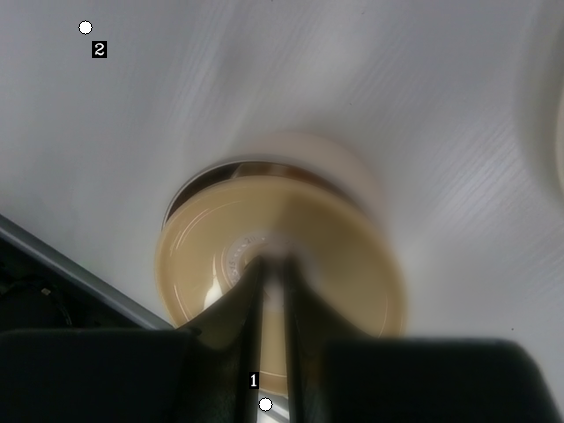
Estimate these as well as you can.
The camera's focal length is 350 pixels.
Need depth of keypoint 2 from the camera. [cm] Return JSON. {"estimate_cm": 20.4}
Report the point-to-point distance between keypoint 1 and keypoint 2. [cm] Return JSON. {"estimate_cm": 31.5}
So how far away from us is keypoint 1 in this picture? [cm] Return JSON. {"estimate_cm": 30.4}
